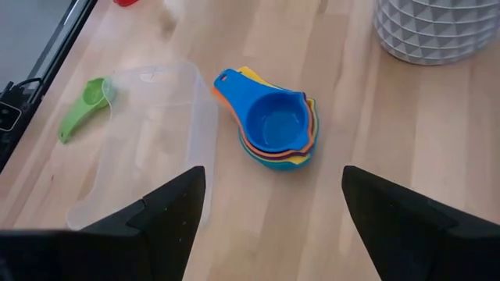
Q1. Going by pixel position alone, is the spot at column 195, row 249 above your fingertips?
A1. No.

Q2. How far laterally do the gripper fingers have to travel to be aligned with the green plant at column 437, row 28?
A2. 17.6 cm right.

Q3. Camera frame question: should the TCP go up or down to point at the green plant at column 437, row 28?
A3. Up.

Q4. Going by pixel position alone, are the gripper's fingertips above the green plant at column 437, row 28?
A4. No.

